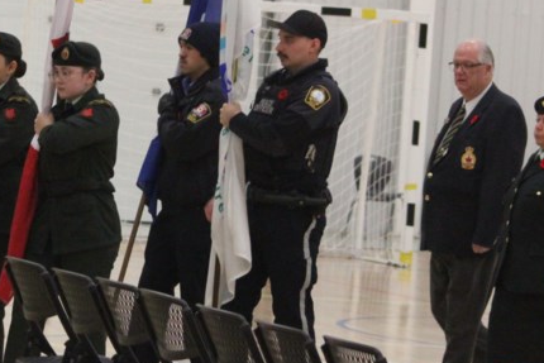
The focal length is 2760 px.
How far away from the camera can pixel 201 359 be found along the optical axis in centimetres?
869

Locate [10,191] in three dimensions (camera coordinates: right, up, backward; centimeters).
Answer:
(-113, -4, -1186)

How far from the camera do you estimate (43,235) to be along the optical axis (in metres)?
11.4

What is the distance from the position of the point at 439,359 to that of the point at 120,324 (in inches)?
326

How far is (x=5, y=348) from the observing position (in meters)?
11.8

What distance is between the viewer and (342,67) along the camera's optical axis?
104ft

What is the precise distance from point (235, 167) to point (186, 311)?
2659 millimetres

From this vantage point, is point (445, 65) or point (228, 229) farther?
point (445, 65)

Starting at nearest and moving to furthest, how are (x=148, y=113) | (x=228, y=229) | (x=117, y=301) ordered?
(x=117, y=301)
(x=228, y=229)
(x=148, y=113)

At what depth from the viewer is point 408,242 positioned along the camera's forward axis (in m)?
29.6

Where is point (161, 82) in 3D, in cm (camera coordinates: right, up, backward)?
(-134, 120, -3348)

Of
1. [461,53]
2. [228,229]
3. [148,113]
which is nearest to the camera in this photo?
[228,229]

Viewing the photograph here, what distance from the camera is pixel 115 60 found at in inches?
1293

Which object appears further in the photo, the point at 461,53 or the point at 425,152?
the point at 425,152

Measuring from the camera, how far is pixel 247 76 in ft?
38.3

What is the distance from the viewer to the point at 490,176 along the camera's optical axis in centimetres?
1321

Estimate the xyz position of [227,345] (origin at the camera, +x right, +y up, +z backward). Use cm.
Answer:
(-14, -51, -850)

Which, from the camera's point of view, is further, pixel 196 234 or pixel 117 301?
pixel 196 234

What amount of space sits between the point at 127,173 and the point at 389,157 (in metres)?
4.11

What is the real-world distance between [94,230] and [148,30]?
21943 millimetres

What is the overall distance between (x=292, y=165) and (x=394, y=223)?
18817mm

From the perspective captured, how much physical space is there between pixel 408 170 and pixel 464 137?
16073 millimetres

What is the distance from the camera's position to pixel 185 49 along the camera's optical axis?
39.4ft
